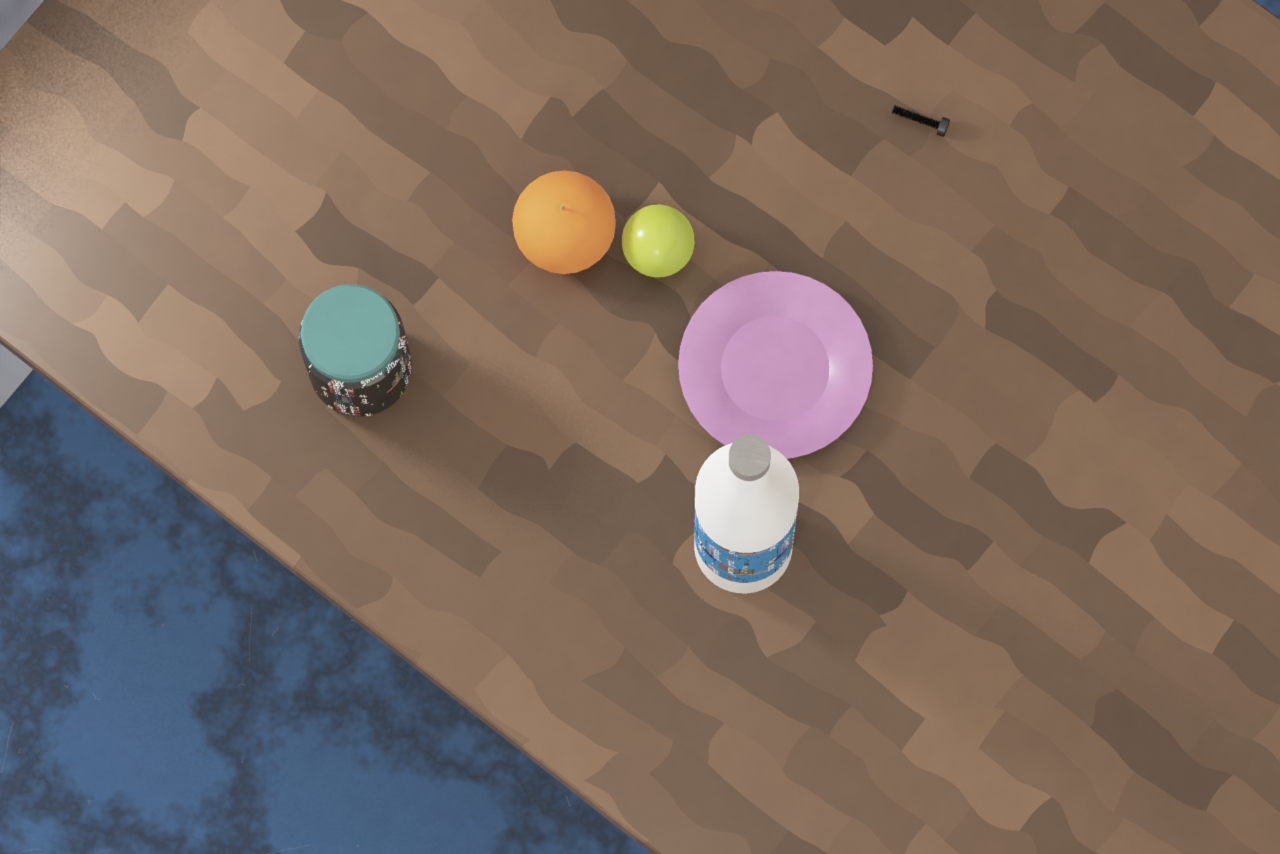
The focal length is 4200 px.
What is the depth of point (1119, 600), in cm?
323.2
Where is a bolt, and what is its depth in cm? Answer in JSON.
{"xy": [923, 120], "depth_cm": 331.6}
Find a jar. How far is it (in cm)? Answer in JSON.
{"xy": [355, 350], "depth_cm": 316.9}
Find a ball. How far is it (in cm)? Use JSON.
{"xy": [658, 241], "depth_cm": 324.6}
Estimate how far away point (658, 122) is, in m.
3.328
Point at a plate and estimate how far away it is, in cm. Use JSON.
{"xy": [776, 362], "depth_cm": 327.6}
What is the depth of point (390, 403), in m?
3.261
